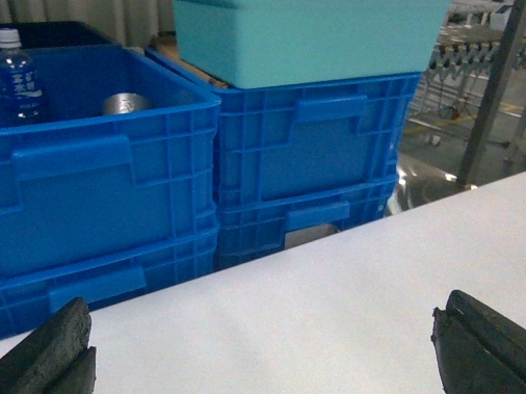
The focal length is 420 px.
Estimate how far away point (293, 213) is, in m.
0.590
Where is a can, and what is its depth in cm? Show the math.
Location: (126, 103)
Endpoints: (104, 105), (147, 100)
Apparent size = sqrt((147 - 104)^2 + (105 - 100)^2) = 43 px
Physical size: about 6.2 cm
Depth = focal length * physical size / apparent size = 420 * 6.2 / 43 = 60.6 cm
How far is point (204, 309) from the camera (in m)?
0.465
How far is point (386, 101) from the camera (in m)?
0.580
